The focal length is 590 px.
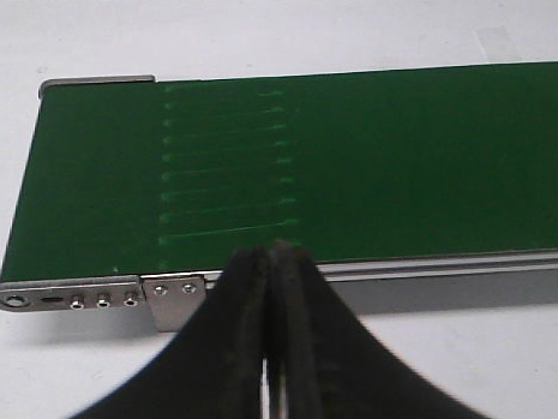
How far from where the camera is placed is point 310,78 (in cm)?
40.8

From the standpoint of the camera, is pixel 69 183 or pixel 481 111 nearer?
pixel 69 183

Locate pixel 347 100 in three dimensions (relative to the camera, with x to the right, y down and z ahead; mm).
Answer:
(47, -74, 397)

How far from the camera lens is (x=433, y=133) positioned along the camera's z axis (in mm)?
381

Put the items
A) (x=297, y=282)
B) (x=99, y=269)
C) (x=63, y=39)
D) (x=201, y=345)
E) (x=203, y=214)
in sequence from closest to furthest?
(x=201, y=345) < (x=297, y=282) < (x=99, y=269) < (x=203, y=214) < (x=63, y=39)

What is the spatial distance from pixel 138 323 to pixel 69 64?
0.840 feet

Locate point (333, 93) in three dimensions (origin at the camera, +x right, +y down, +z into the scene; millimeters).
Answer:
(37, -80, 400)

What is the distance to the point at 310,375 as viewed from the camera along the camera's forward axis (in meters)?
0.08

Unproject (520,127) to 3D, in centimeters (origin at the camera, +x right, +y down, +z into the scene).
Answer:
(15.7, -5.3, 38.4)

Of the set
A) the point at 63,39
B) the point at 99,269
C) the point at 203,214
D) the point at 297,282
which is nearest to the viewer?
the point at 297,282

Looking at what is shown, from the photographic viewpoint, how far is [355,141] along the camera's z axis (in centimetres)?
37.7

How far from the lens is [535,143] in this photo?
37.8 cm

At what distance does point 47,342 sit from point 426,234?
0.24 m

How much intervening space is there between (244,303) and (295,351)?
14 mm

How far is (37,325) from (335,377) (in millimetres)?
345

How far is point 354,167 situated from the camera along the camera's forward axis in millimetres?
365

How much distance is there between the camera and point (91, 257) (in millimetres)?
328

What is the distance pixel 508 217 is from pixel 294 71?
23.8 centimetres

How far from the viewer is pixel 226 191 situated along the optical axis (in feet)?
1.16

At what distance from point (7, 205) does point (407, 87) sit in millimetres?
297

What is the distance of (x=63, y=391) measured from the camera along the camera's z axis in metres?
0.36

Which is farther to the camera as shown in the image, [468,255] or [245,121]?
[245,121]

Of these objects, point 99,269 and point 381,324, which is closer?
point 99,269
